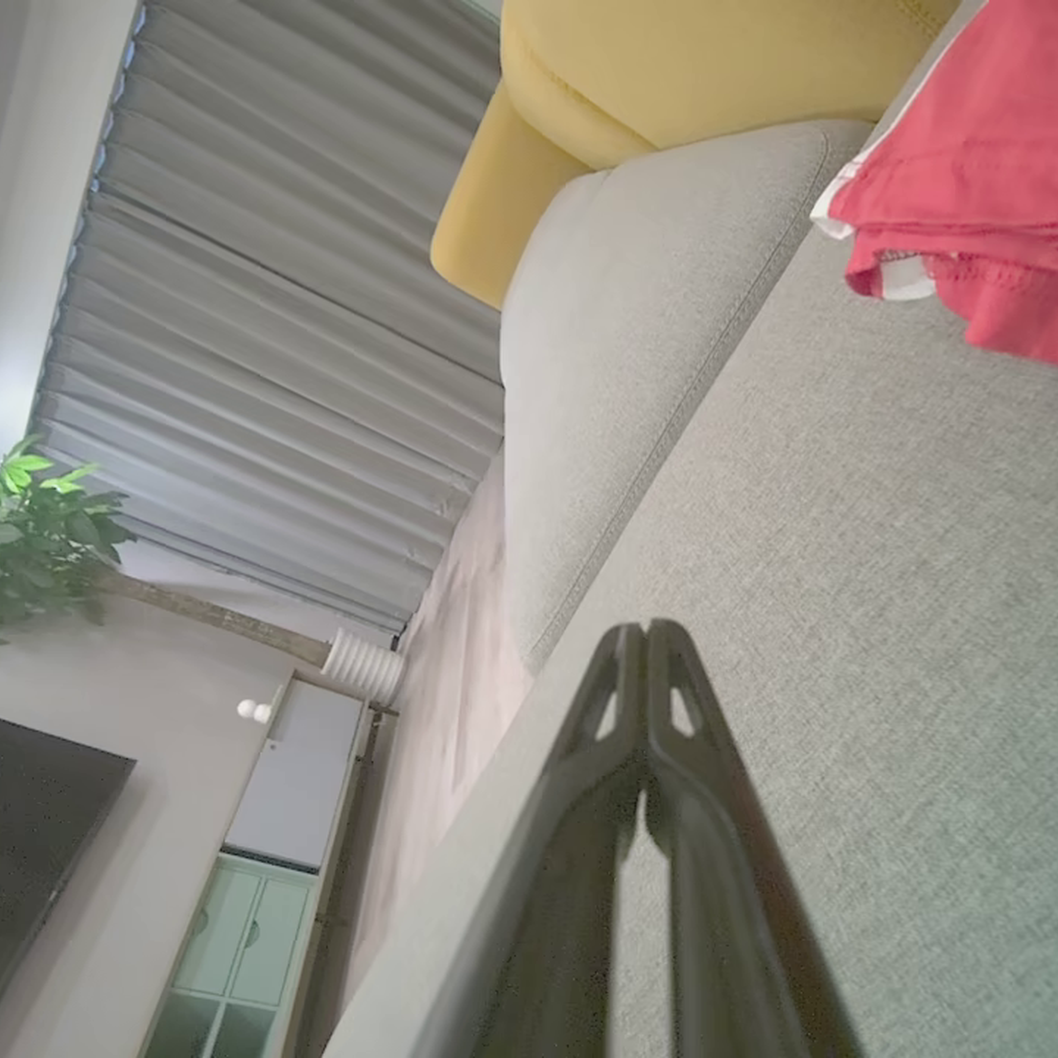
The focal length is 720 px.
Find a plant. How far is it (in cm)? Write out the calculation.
Position in the image: (31, 534)
Edges: (7, 454), (44, 613)
Apparent size = √((44 - 7)² + (613 - 454)²) = 163 px
True size ≈ 67.2 cm
Distance = focal length × true size / apparent size = 720 × 67.2 / 163 = 296.8 cm
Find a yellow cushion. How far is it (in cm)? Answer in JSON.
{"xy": [515, 171], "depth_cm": 246.1}
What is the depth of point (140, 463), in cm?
357.4
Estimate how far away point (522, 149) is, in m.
2.425
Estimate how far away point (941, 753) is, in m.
0.172
